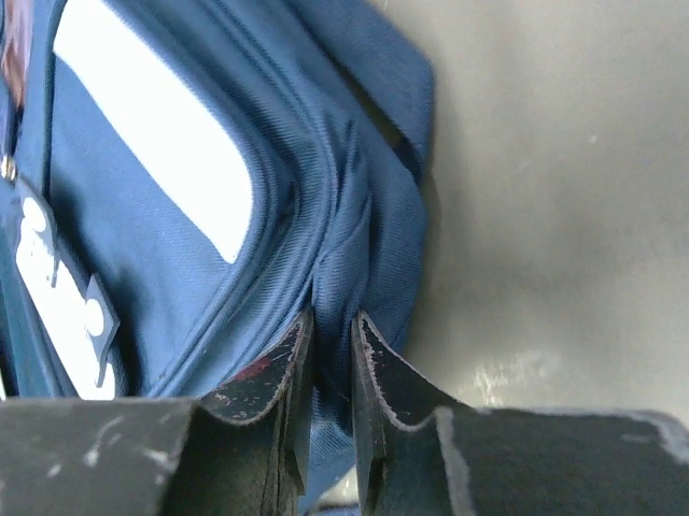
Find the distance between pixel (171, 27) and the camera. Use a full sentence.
From the viewpoint of this photo, pixel (171, 27) is 14.1 cm away.
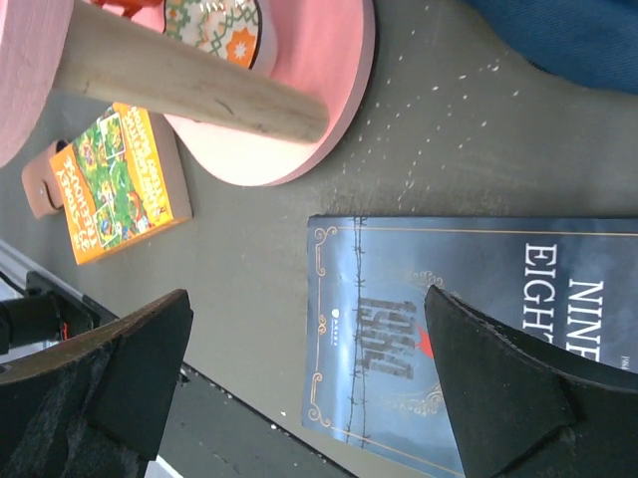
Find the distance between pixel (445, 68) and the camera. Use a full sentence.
From the viewpoint of this photo, pixel (445, 68) is 22.4 cm away.
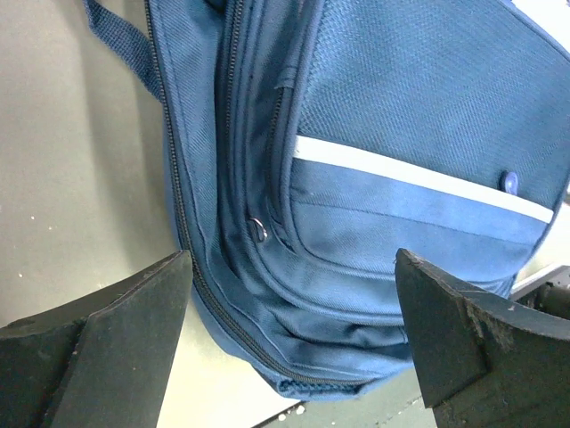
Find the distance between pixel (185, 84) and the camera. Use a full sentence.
From the viewpoint of this photo, pixel (185, 84) is 14.5 cm away.
